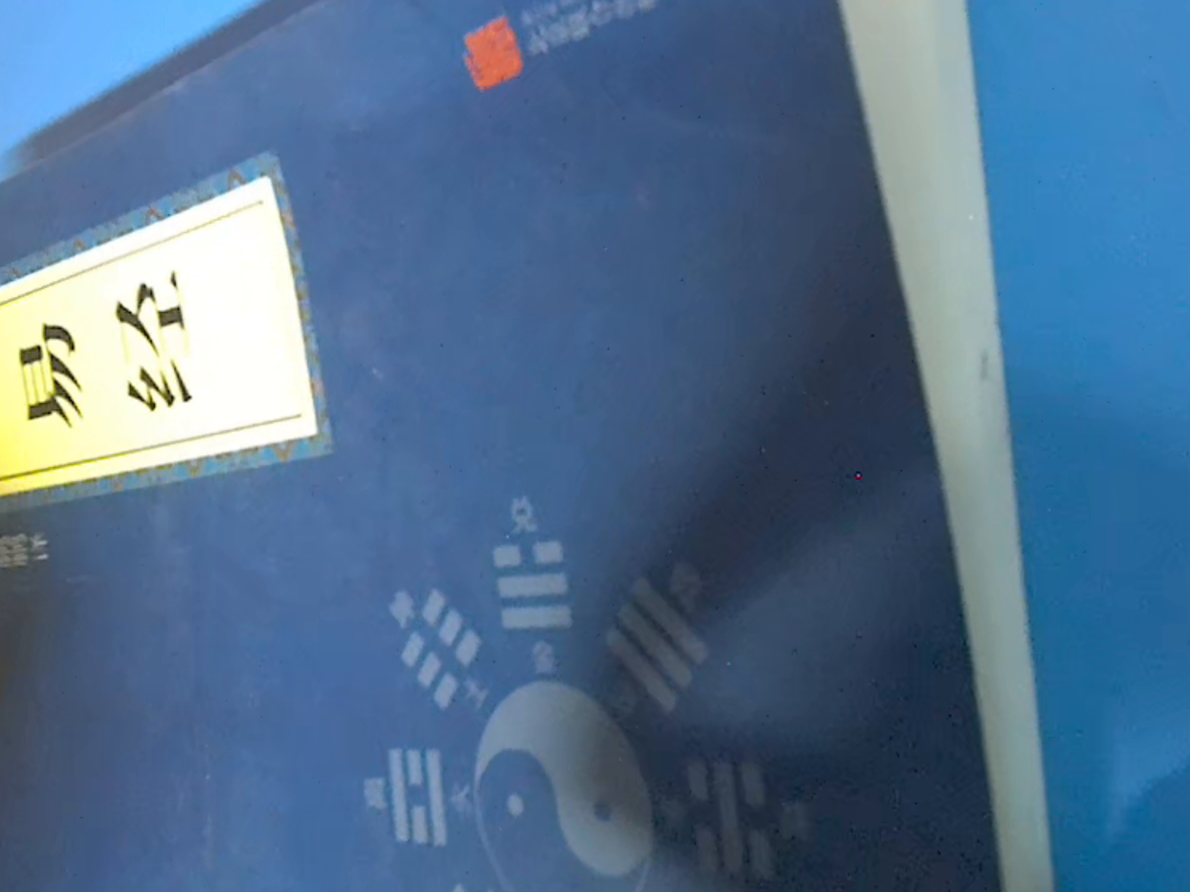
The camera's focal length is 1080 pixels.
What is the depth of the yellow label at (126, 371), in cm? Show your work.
Real size ≈ 3.1 cm
Edges: (101, 243), (146, 469)
Size in pixels = sqrt((146 - 101)^2 + (469 - 243)^2) = 230 px
Depth = focal length * real size / size in pixels = 1080 * 3.1 / 230 = 14.6 cm
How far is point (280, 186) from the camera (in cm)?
13.3
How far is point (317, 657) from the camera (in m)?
0.13
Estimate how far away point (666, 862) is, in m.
0.10
